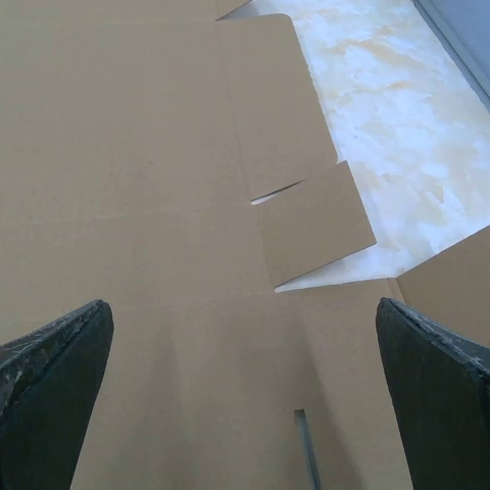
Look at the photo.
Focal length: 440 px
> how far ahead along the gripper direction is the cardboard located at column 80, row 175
~0.125 m.
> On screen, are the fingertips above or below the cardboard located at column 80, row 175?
Below.
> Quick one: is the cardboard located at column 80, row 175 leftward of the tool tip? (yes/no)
Yes.
